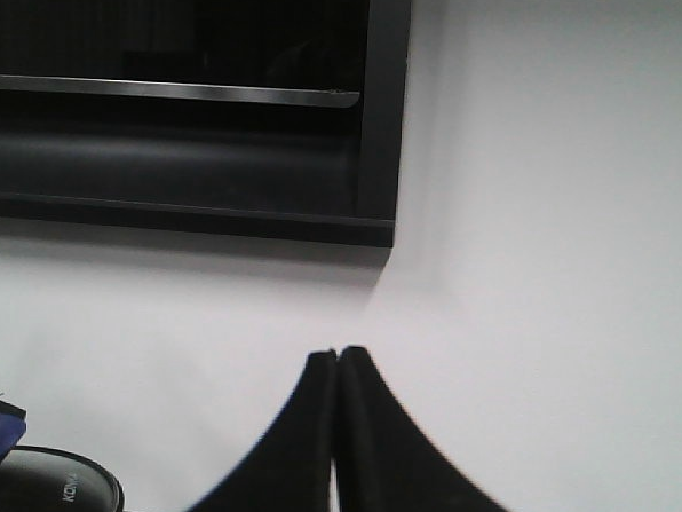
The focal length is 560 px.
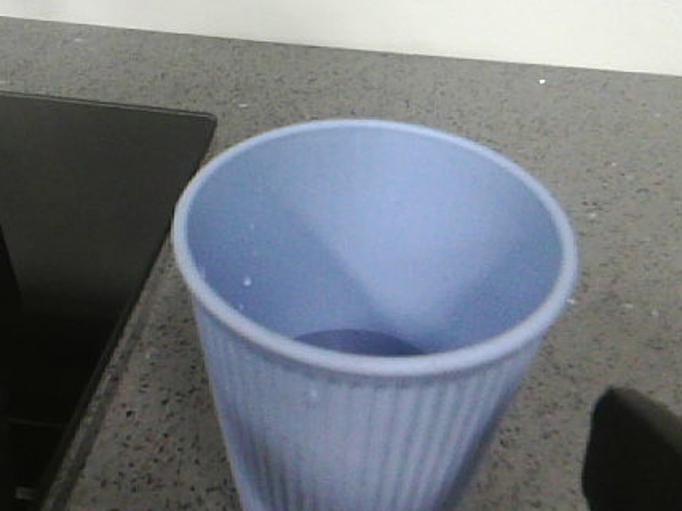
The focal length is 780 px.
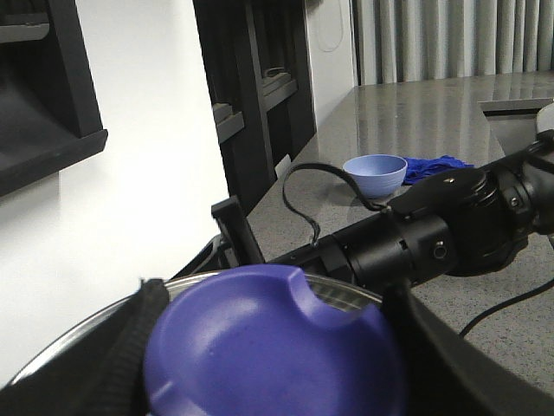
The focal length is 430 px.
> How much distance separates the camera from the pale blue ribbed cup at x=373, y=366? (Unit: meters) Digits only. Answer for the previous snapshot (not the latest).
0.135
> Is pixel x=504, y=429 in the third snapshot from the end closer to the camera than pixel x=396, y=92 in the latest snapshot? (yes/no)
Yes
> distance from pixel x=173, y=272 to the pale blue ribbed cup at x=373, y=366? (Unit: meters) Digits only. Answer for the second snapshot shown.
0.187
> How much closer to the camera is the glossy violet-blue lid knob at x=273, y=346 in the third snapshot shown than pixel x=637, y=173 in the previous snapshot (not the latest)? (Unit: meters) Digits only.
0.297
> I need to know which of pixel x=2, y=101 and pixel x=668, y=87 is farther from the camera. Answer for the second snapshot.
pixel x=668, y=87
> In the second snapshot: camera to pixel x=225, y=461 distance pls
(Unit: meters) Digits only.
0.243
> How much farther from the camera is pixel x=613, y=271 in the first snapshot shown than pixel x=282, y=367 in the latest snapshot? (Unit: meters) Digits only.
0.458
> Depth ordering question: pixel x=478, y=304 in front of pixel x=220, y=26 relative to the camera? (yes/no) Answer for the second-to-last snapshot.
Yes
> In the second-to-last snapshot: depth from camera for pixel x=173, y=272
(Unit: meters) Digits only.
0.307
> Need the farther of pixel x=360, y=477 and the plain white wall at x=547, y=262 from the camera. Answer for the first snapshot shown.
plain white wall at x=547, y=262
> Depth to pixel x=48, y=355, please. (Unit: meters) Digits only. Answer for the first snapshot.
0.595
